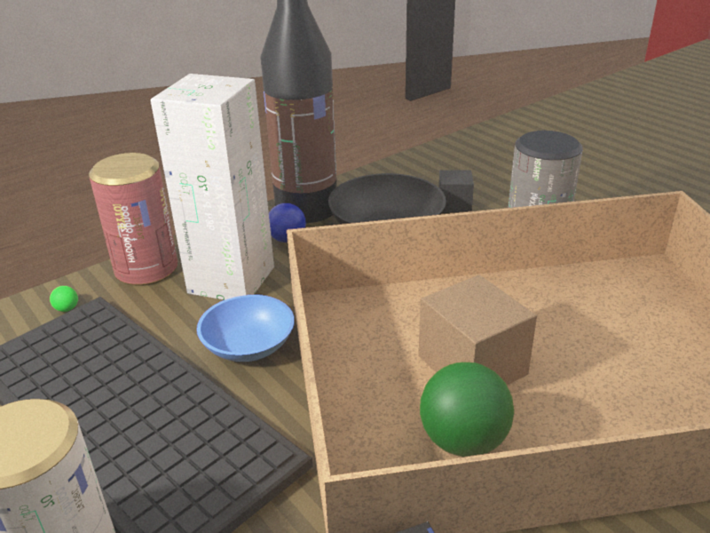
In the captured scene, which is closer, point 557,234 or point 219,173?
point 219,173

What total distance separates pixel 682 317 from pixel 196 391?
0.445 meters

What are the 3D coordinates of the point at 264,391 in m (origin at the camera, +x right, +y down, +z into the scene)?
(-0.076, 0.105, 0.596)

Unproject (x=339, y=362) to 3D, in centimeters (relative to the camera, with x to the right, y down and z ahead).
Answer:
(-1.4, 8.4, 61.9)

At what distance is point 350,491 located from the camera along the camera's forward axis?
1.411ft

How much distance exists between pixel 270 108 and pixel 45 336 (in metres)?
0.325

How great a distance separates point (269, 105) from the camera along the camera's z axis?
76.5 centimetres

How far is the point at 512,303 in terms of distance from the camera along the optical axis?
1.897ft

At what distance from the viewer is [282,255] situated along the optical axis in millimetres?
772

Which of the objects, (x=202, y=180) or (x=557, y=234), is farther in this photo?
(x=557, y=234)

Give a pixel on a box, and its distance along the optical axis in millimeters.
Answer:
[477, 329], 552 millimeters

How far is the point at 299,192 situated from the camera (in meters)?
0.806

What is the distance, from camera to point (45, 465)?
38.0cm

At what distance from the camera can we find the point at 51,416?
16.05 inches

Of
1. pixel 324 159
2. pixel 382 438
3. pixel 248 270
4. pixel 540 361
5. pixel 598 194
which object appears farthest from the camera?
pixel 598 194

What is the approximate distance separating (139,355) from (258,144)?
222 millimetres

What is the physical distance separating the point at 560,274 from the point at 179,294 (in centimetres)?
38.8

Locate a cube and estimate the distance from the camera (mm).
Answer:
[457,190], 824 mm

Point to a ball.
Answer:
[285,220]

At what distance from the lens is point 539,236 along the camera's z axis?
2.342ft
